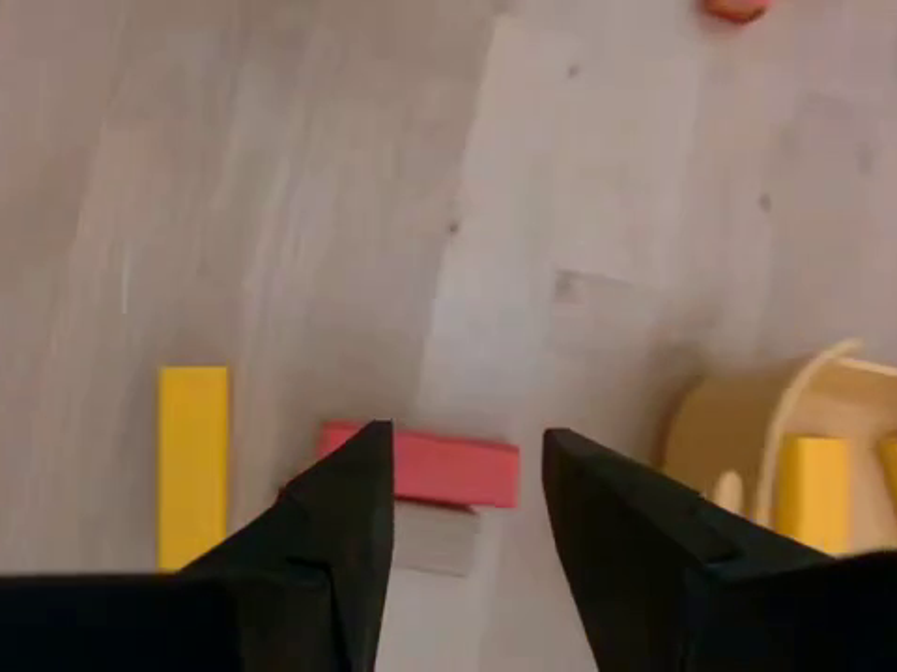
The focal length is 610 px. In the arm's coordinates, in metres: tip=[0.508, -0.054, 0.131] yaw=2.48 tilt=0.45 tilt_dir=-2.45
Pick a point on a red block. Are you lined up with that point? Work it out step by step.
Red block: at (440, 465)
Going straight down, the gripper lands at: (399, 415)
Error right in the image ~ 0.015 m
Error up in the image ~ -0.019 m
Image right, in the arm's axes = (cos(yaw), sin(yaw)) = (cos(2.48), sin(2.48)) = (-0.789, 0.614)
Image up, in the arm's axes = (-sin(yaw), cos(yaw)) = (-0.614, -0.789)
Move = error right * image right + error up * image up = 0.015 * (-0.789, 0.614) + (-0.019) * (-0.614, -0.789) = (0.000, 0.024) m
Target = tip + move = (0.508, -0.054) + (0.000, 0.024) = (0.508, -0.030) m
Distance to move = sqrt(0.000**2 + 0.024**2) = 0.024 m
Lined up (within 0.02 m)? 0.024 >= 0.02, so no
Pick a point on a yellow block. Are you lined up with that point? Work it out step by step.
Yellow block: at (193, 463)
Going straight down, the gripper lands at: (399, 415)
Error right in the image ~ -0.075 m
Error up in the image ~ -0.018 m
Image right, in the arm's axes = (cos(yaw), sin(yaw)) = (cos(2.48), sin(2.48)) = (-0.789, 0.614)
Image up, in the arm's axes = (-sin(yaw), cos(yaw)) = (-0.614, -0.789)
Move = error right * image right + error up * image up = -0.075 * (-0.789, 0.614) + (-0.018) * (-0.614, -0.789) = (0.070, -0.032) m
Target = tip + move = (0.508, -0.054) + (0.070, -0.032) = (0.578, -0.086) m
Distance to move = sqrt(0.070**2 + (-0.032)**2) = 0.077 m
Lined up (within 0.02 m)? 0.077 >= 0.02, so no
